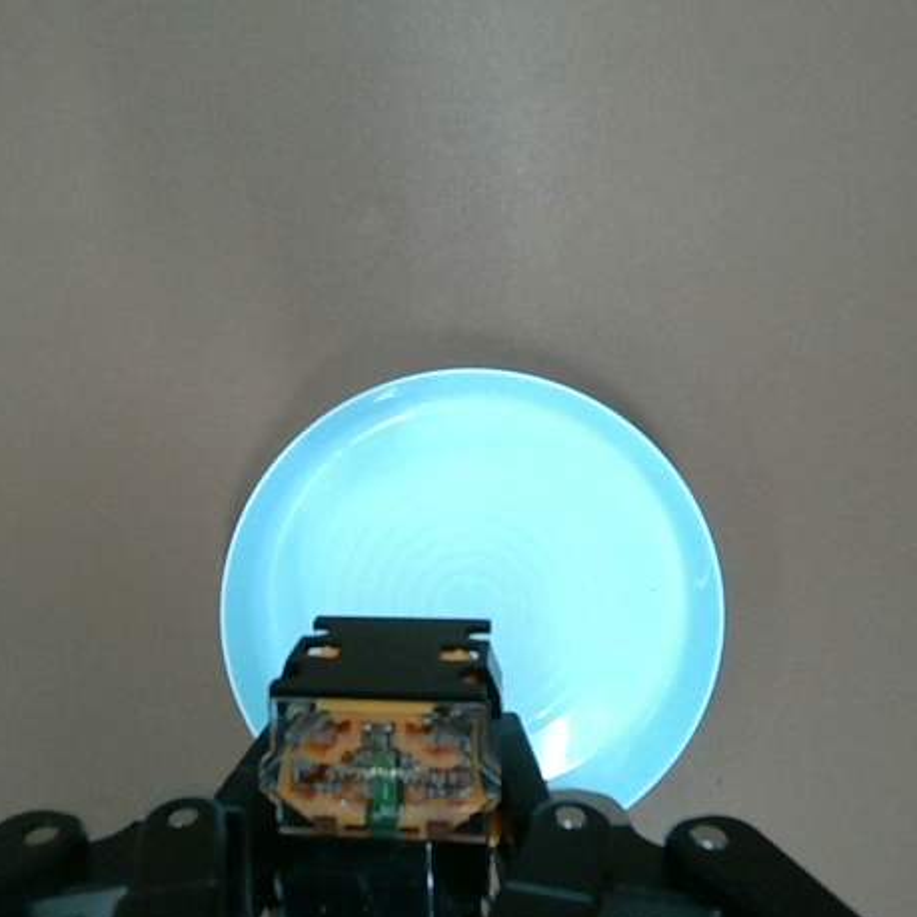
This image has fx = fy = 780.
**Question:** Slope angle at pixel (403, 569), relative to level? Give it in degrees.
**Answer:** 1

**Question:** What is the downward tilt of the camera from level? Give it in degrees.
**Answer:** 86

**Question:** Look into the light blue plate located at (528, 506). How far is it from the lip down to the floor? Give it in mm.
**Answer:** 15

